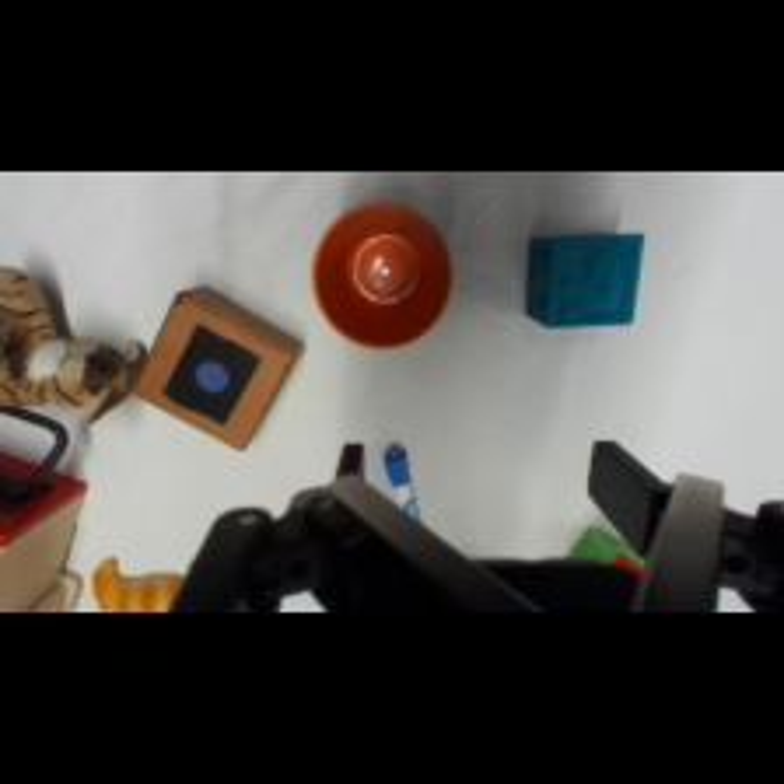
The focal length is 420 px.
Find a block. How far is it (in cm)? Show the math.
Location: (572, 281)
Edge pixels: (584, 239), (584, 323)
Size in the image = 323 - 239 = 84 px
Actual size ≈ 5.1 cm
Distance = focal length * actual size / size in the image = 420 * 5.1 / 84 = 25.5 cm
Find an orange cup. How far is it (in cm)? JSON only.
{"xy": [383, 274], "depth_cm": 31.0}
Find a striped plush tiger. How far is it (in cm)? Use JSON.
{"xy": [40, 365], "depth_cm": 27.8}
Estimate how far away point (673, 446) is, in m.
0.354
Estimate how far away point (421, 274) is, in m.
0.302
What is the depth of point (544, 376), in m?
0.336
